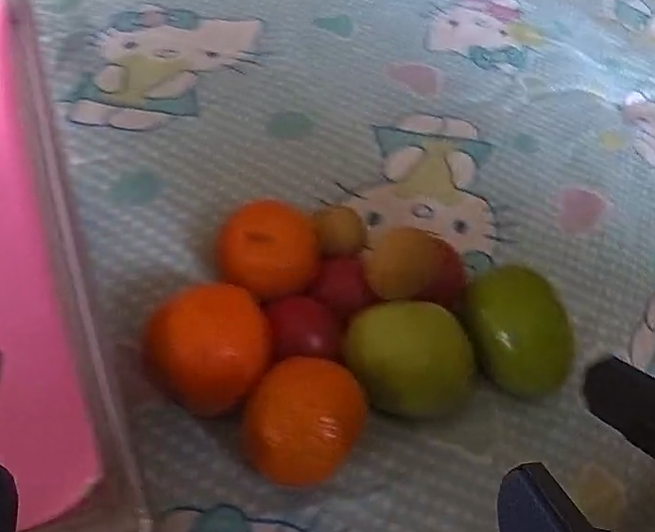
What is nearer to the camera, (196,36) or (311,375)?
(311,375)

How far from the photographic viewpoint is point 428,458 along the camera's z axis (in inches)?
7.66

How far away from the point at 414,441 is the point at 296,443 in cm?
5.3

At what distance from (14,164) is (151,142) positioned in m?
0.062

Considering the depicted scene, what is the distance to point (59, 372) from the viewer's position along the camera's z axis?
6.94 inches

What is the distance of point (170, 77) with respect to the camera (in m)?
0.274

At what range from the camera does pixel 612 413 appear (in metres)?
0.146

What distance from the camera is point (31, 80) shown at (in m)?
0.221

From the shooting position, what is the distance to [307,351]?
19.5 centimetres

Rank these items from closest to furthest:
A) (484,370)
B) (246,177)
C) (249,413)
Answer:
1. (249,413)
2. (484,370)
3. (246,177)

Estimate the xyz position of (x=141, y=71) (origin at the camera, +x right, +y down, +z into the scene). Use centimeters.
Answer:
(-9.2, -10.0, 27.3)

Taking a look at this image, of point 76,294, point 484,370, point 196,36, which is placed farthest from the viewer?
point 196,36

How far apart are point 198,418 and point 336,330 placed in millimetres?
56

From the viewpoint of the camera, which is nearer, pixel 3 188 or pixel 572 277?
pixel 3 188

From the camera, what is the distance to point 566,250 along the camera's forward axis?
26.1 cm

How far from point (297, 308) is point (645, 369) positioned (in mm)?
155

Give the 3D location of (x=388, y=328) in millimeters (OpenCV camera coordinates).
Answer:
(21, 21, 193)

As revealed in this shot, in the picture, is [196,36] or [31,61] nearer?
[31,61]

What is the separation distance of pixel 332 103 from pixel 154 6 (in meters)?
0.127

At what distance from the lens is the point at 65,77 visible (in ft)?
0.854

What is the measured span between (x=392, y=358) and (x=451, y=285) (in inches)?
1.77

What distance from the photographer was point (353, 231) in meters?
0.227

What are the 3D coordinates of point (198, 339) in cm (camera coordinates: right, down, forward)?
(-3.9, 2.2, 17.2)
